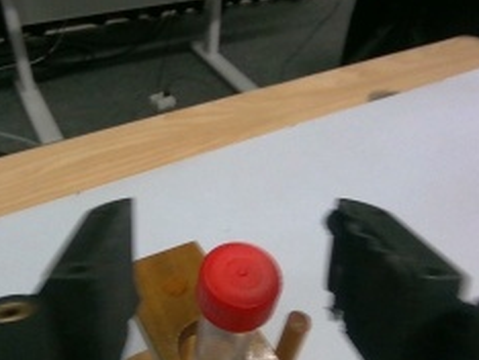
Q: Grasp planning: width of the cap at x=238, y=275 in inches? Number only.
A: 0.8
